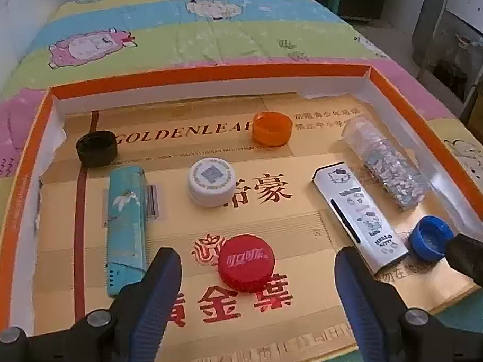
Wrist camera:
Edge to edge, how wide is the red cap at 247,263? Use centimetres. 2.9 cm
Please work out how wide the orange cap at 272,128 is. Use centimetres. 3.1 cm
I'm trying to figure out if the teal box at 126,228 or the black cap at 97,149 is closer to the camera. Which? the teal box
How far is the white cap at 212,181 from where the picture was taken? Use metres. 0.193 m
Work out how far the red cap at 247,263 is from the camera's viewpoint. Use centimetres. 16.1 cm
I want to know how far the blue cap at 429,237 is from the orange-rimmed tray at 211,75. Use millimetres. 210 mm
